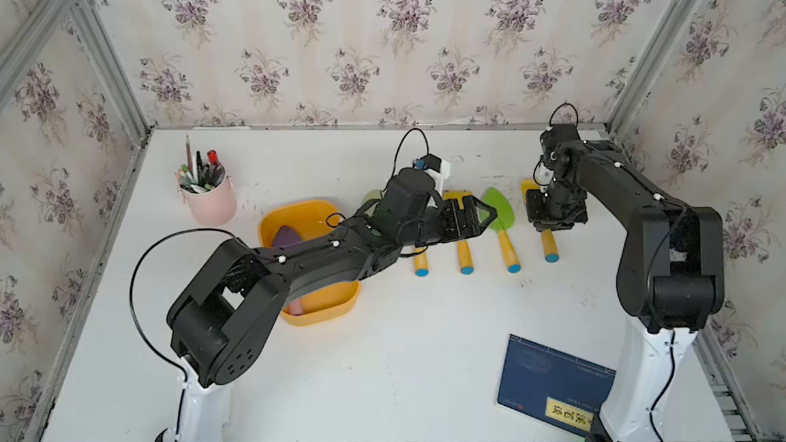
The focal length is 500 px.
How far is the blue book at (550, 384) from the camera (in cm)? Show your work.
True span ≈ 12.3 cm
Endpoints: (539, 417), (562, 350)
Span in the image = √((562 − 539)² + (417 − 350)²) = 71 px
Distance from the camera = focal length × true span ÷ span in the image = 500 × 12.3 ÷ 71 = 86.6 cm
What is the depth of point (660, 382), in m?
0.603
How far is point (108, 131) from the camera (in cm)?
113.5
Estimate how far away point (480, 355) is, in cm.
87.1
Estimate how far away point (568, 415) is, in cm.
80.5
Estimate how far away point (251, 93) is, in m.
1.192
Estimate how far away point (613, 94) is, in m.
1.213
